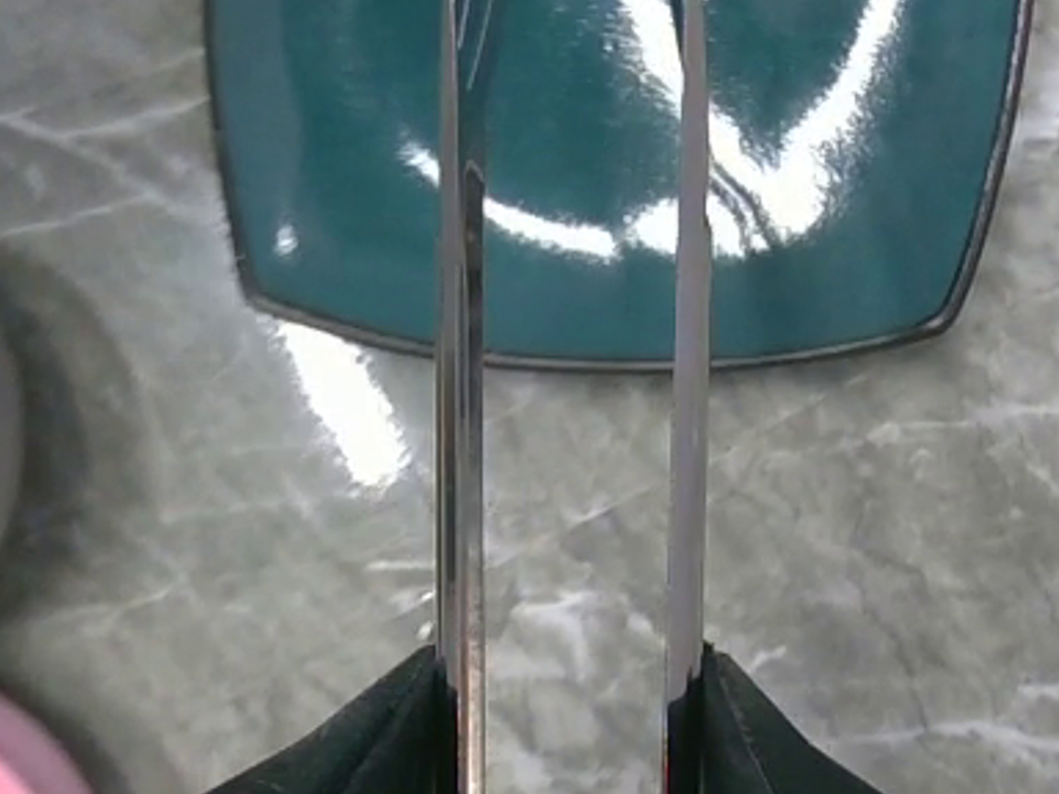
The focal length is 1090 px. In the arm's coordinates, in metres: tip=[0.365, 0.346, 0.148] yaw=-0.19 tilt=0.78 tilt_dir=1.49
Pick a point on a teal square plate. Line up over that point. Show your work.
Teal square plate: at (867, 1)
Going straight down, the gripper lands at: (650, 560)
Gap right in the picture ≈ 0.051 m
Gap up in the picture ≈ 0.128 m
Picture right, in the arm's axes = (cos(yaw), sin(yaw)) = (cos(-0.19), sin(-0.19)) = (0.982, -0.189)
Picture up, in the arm's axes = (-sin(yaw), cos(yaw)) = (0.189, 0.982)
Move = gap right · picture right + gap up · picture up = 0.051 · (0.982, -0.189) + 0.128 · (0.189, 0.982) = (0.074, 0.116) m
Goal = tip + move = (0.365, 0.346) + (0.074, 0.116) = (0.439, 0.462) m
Length of the move = √(0.074² + 0.116²) = 0.138 m
Lined up before moving (within 0.02 m)? 0.138 ≥ 0.02, so no
